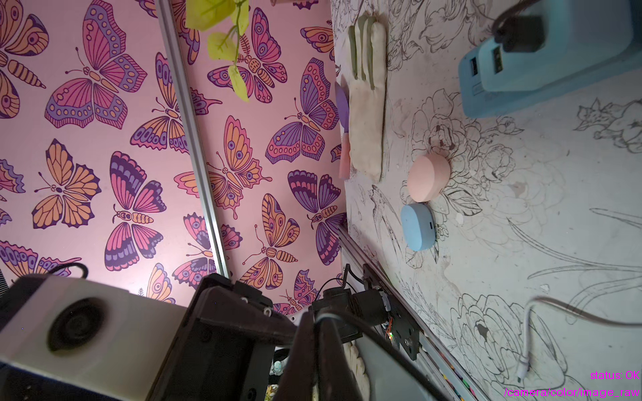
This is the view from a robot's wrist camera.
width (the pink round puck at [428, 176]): 1.7 inches
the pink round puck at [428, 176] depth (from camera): 10.1 inches
